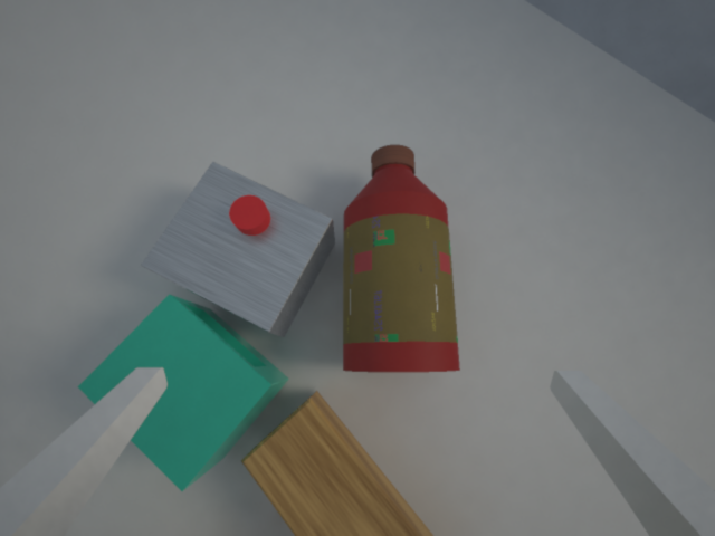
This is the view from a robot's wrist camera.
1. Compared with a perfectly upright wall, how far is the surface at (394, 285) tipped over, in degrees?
79 deg
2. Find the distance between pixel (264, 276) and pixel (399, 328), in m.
0.084 m
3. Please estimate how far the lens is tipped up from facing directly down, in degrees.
15 deg
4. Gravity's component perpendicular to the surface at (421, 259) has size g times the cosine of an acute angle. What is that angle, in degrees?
16 deg
